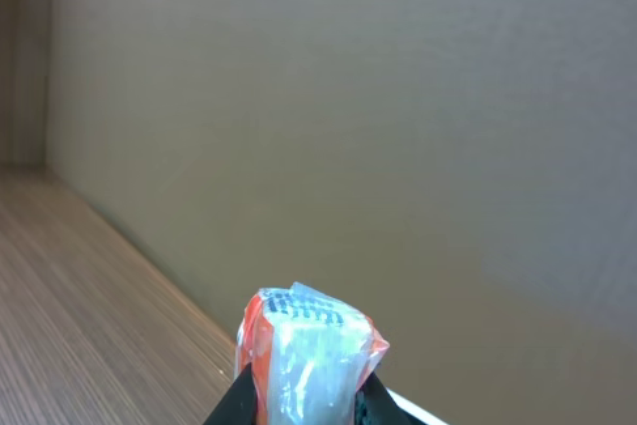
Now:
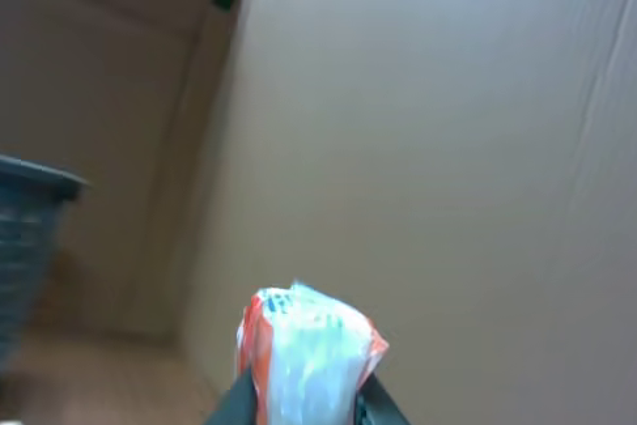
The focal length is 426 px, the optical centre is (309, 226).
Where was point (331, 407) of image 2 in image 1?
moved
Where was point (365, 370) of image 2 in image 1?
on the gripper
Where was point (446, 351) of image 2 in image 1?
[373, 102]
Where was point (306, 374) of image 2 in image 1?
moved
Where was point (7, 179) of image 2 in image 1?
out of view
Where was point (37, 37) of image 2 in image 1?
out of view
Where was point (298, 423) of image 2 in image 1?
moved
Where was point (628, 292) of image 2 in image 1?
out of view
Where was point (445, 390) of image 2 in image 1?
[371, 147]
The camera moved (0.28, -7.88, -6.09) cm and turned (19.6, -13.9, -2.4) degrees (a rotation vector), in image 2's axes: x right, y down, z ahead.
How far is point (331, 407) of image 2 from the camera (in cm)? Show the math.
Same point in image 1: it moved, so can't triangulate
Depth by eye ≈ 7.3 cm
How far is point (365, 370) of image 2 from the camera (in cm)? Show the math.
Same point in image 1: it moves with the camera, so can't triangulate
Depth by eye ≈ 7.5 cm
